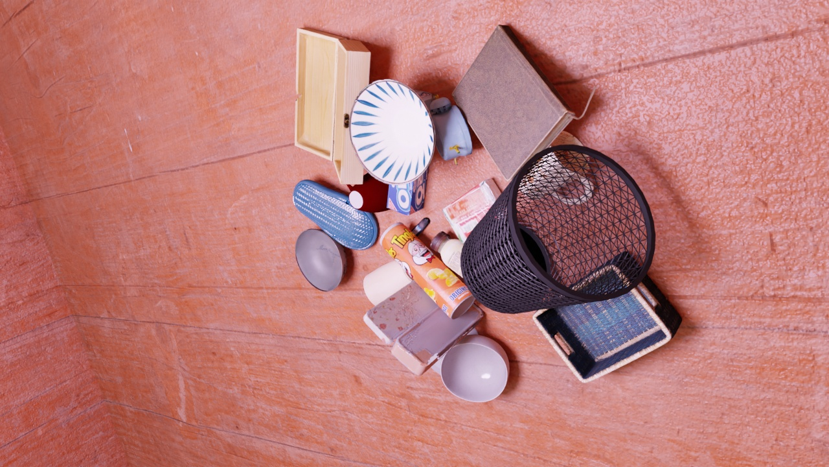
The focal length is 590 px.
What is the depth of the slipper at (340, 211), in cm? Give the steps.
Edge pixels: (295, 185), (375, 242)
Physical size across the view ~ 21.0 cm
Size in the image = sqrt((375 - 295)**2 + (242 - 185)**2) = 98 px
Distance from the camera = focal length * physical size / size in the image = 590 * 21.0 / 98 = 126.4 cm
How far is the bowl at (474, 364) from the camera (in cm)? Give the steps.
Edge pixels: (440, 368), (509, 368)
Physical size across the view ~ 13.5 cm
Size in the image = 509 - 440 = 69 px
Distance from the camera = focal length * physical size / size in the image = 590 * 13.5 / 69 = 115.4 cm
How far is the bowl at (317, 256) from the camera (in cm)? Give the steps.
Edge pixels: (321, 230), (321, 290)
Physical size across the view ~ 13.7 cm
Size in the image = 290 - 230 = 60 px
Distance from the camera = focal length * physical size / size in the image = 590 * 13.7 / 60 = 134.7 cm
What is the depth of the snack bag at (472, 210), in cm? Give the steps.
Edge pixels: (451, 226), (500, 192)
Physical size across the view ~ 10.9 cm
Size in the image = sqrt((500 - 451)**2 + (226 - 192)**2) = 60 px
Distance from the camera = focal length * physical size / size in the image = 590 * 10.9 / 60 = 107.2 cm
